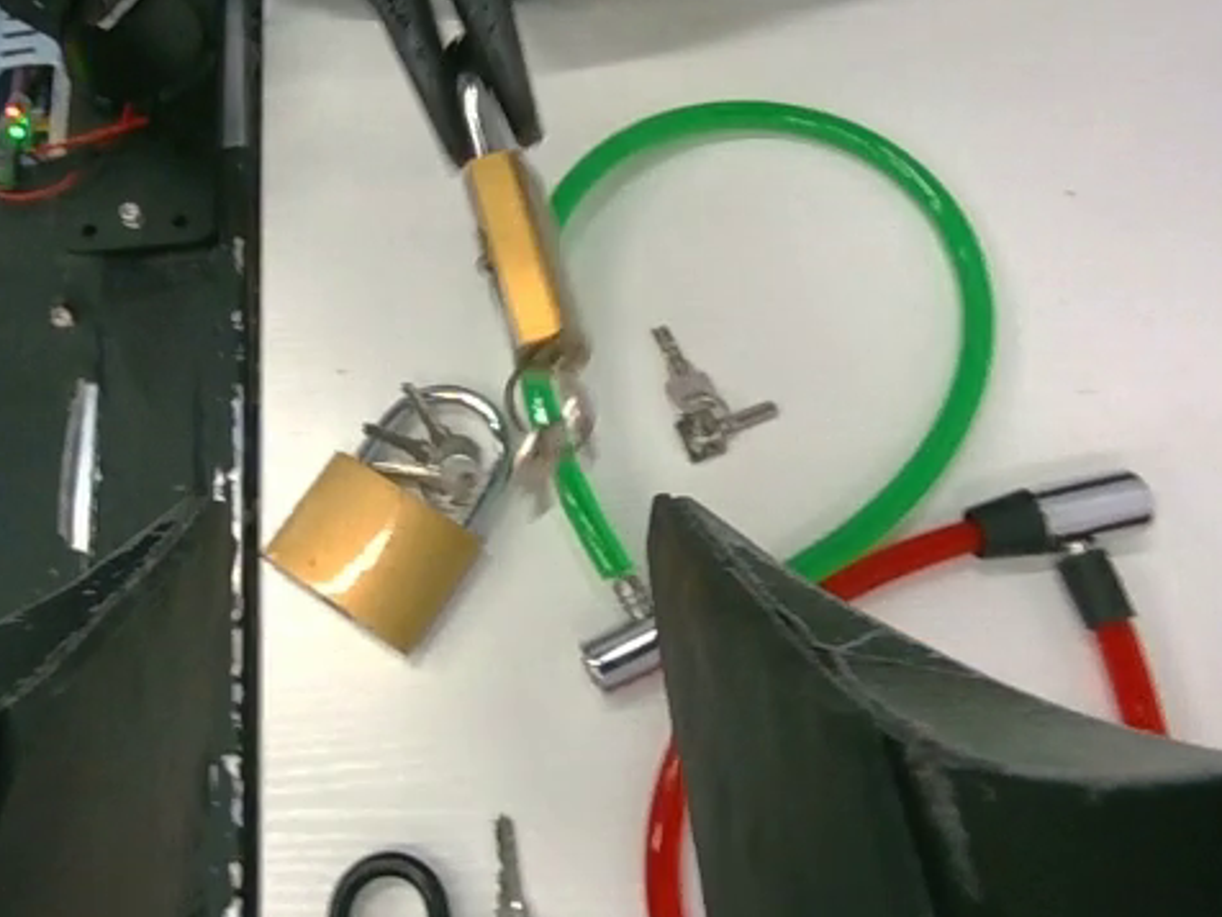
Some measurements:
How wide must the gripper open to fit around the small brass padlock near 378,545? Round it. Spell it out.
Six centimetres.
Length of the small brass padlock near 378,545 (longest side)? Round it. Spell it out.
Ten centimetres.
